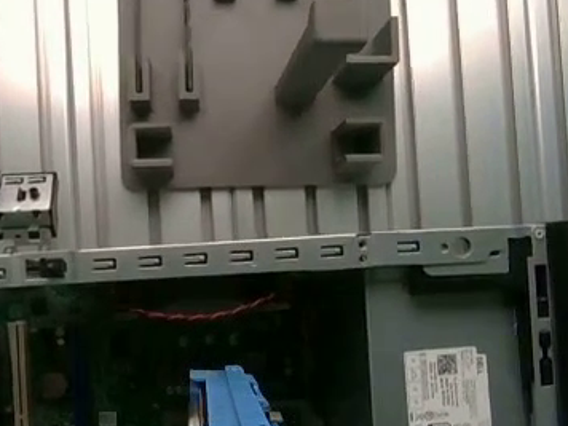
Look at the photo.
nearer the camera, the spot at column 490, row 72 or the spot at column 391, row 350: The spot at column 391, row 350
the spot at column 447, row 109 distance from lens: 0.516 m
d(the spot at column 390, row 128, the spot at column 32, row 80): 0.274 m
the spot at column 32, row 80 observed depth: 0.470 m
